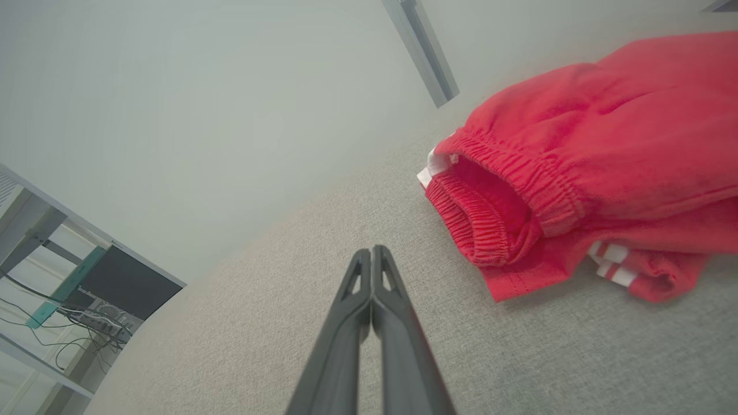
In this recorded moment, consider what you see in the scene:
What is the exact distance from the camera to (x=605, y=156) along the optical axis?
11.7 cm

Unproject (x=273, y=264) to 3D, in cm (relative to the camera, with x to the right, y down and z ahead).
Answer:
(-12.0, 7.3, 35.6)

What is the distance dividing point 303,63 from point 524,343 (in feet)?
2.124

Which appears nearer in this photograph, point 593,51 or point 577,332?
point 577,332

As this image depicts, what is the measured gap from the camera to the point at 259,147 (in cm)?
69.4

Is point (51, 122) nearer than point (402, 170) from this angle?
No

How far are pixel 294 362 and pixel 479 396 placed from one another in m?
0.147

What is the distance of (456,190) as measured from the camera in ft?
0.590

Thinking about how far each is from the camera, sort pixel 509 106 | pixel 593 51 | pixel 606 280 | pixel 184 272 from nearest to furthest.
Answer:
pixel 606 280, pixel 509 106, pixel 593 51, pixel 184 272

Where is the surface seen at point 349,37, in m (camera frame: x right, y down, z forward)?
(-0.039, -0.361, 0.602)

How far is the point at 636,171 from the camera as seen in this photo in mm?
111

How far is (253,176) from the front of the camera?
2.387 feet

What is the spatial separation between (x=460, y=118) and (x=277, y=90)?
1.517ft

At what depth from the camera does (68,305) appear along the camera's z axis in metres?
0.981

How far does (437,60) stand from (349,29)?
20.7 cm

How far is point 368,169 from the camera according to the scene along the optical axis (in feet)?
1.253

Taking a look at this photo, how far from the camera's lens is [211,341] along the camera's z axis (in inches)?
12.80

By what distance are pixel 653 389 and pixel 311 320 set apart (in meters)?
0.219

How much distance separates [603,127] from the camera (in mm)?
154

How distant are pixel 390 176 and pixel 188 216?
660mm

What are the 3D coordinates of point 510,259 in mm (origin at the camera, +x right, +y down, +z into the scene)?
(79, 29, 155)

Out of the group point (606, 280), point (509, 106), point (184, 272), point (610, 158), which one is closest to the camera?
point (610, 158)

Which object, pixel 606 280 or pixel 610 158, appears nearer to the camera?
pixel 610 158
